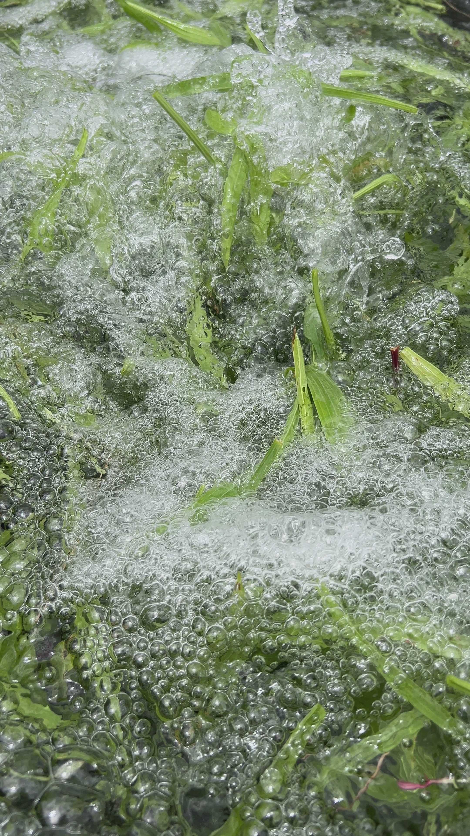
Please identify which of the green grass blade at [390, 669] and the wet leaf at [52, 205] is nearest the camera. Answer: The green grass blade.
i need the depth for the spot at pixel [355, 311]
No need to be exact. Answer: ~13 inches.
Say which is nearer to the lens: the spot at pixel [140, 559] or the spot at pixel [388, 245]. Answer: The spot at pixel [140, 559].
Range to the spot at pixel [343, 202]? No need to be exact. Answer: ~14 inches.
Say how far the spot at pixel [388, 245] is from the green grass blade at [390, 669]. No need to be exact. Answer: ~7 inches.
